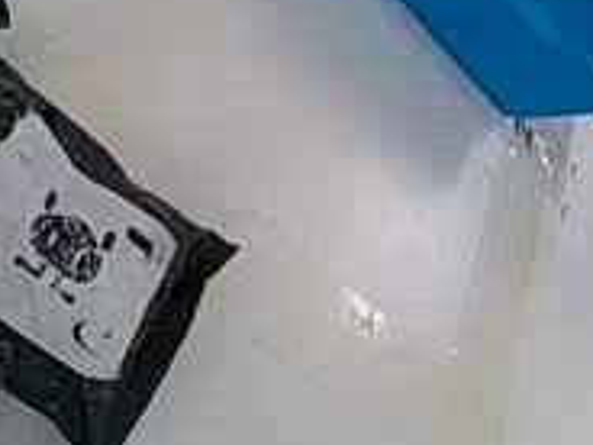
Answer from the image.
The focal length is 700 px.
Depth of the labelled packet @ 53,246 from the viewer? Reply in plain English.
Looks like 198 millimetres.
The point at 201,249 or the point at 452,217: which one is farther away from the camera? Reply in plain English.
The point at 452,217.
I'd like to know the distance between the point at 465,262 and the labelled packet @ 53,246. Reply in plain English.
Approximately 241 millimetres.
What's the distance to the point at 465,262 from the camera position? Reply in plain English.
378 millimetres from the camera.
distance from camera to the point at 572,120? Reply in plain English.
Around 491 millimetres.
What is the depth value of the point at 249,356? Reply in plain English.
Depth: 274 millimetres.
Can you tell how far the point at 162,420 is from the camera? Reply in plain English.
Maybe 244 millimetres.
